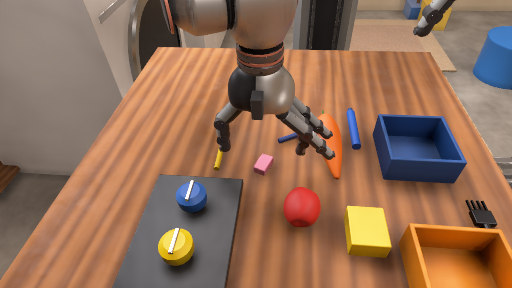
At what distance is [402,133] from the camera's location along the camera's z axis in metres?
0.572

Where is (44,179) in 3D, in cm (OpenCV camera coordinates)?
(-109.0, 18.3, 162.1)

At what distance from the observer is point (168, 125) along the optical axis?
62.7 centimetres

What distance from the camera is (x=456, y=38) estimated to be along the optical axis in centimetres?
256.5

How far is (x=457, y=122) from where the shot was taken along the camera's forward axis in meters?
0.605

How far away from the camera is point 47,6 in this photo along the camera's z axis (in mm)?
1000

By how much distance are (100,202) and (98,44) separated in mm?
781

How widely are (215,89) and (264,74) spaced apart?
34.4cm

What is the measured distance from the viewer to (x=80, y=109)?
1297 mm

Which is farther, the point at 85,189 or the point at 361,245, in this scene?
the point at 85,189

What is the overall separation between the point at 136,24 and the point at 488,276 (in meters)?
1.326

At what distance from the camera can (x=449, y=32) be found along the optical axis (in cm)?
264.4

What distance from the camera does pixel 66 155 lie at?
4.982 feet

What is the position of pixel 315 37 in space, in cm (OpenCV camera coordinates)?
(22.3, -39.9, 118.0)

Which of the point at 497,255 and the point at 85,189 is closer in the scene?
the point at 497,255

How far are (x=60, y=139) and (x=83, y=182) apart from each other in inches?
43.27

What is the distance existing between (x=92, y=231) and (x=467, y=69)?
8.418 ft

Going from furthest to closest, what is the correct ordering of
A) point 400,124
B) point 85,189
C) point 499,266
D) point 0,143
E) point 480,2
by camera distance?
point 480,2, point 0,143, point 400,124, point 85,189, point 499,266

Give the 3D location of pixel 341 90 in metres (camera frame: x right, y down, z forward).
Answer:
(0.188, -0.118, 0.693)

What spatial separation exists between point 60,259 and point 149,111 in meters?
0.326

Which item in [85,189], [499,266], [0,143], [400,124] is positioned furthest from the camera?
[0,143]

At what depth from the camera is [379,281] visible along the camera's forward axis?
0.396 m

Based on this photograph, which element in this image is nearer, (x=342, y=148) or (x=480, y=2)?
(x=342, y=148)
